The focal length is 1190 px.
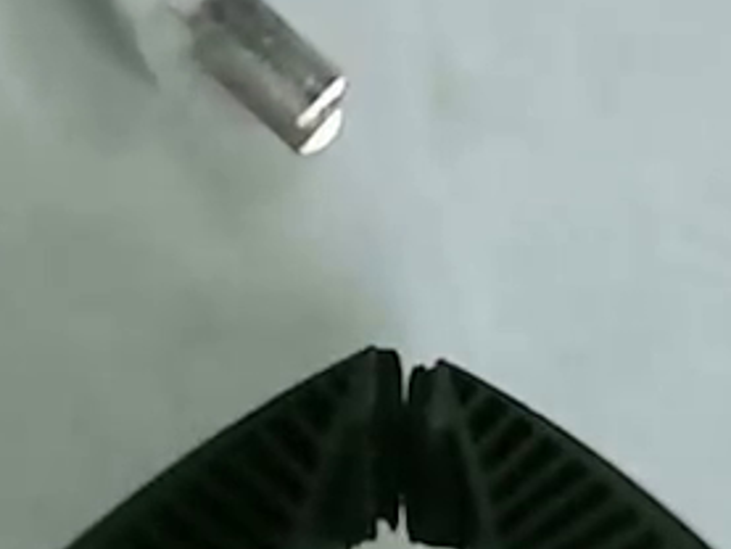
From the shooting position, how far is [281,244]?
0.126 metres

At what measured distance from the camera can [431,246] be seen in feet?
0.413

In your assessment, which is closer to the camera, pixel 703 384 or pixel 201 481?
pixel 201 481

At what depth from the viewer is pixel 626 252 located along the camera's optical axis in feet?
0.412

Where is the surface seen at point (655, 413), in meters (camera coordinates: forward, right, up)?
(0.130, 0.032, -0.015)

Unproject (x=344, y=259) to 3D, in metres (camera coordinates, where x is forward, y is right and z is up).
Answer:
(0.126, -0.002, 0.002)

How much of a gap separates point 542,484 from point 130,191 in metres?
0.052

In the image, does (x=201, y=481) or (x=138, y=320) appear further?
(x=138, y=320)

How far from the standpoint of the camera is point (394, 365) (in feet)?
0.410

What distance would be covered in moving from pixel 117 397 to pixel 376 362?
2.9 cm

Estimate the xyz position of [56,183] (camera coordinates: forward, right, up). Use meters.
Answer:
(0.125, -0.031, 0.009)

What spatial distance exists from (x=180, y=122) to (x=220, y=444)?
34mm

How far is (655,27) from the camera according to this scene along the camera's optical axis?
120mm

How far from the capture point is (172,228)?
0.413 ft

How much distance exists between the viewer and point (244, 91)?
0.108 m

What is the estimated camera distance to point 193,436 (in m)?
0.132

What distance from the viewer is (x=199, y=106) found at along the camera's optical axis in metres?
0.123

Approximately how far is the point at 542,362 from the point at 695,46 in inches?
1.48

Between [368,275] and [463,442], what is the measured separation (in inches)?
0.93

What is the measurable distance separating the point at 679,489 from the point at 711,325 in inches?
0.76
